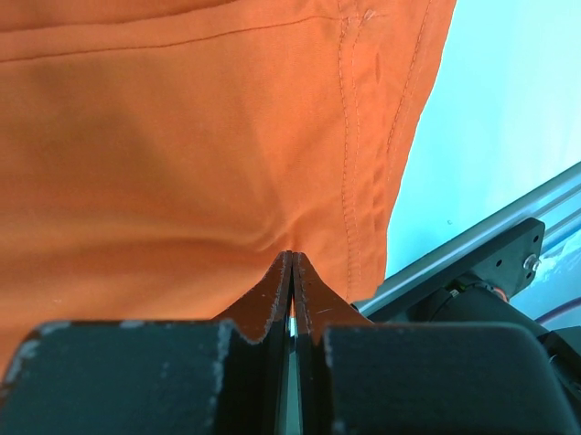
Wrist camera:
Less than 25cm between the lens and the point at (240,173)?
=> yep
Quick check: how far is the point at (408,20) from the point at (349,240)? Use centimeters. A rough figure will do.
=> 10cm
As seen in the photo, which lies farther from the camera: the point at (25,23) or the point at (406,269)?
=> the point at (406,269)
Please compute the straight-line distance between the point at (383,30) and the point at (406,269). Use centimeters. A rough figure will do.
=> 15cm
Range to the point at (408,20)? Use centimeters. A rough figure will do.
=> 15cm
